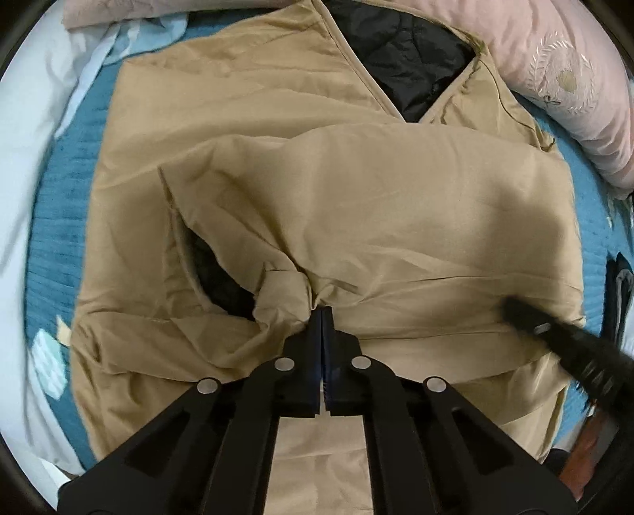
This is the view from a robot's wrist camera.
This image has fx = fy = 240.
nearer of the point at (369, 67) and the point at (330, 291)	the point at (330, 291)
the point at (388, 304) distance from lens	4.9 inches
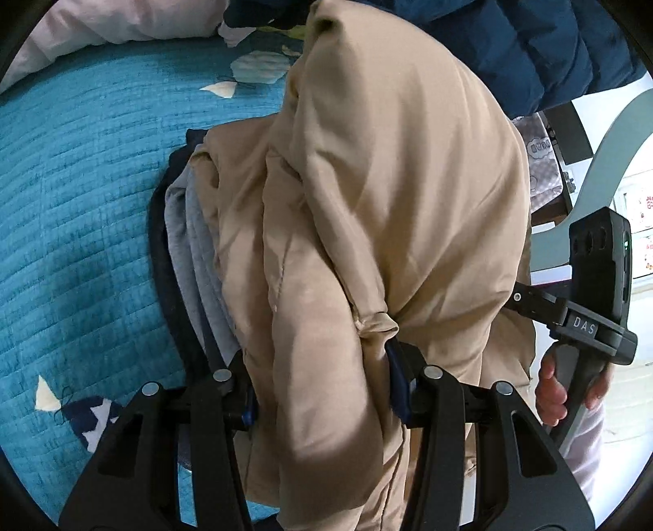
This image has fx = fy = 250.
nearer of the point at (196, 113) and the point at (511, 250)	the point at (511, 250)
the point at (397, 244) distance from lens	3.9 inches
